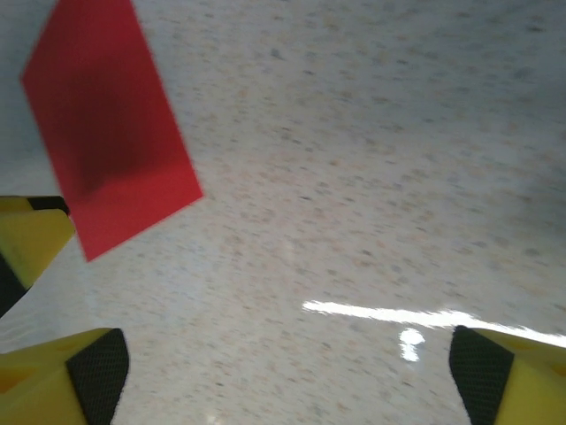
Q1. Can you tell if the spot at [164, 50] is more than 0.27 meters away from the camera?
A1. No.

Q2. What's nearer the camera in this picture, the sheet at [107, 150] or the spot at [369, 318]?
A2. The spot at [369, 318].

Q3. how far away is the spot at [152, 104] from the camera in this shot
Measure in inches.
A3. 8.6 inches.

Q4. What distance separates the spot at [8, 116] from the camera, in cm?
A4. 36.1 centimeters.

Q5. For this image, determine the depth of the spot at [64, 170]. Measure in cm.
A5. 31.1 centimeters.

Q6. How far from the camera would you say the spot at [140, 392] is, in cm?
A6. 31.1 centimeters.

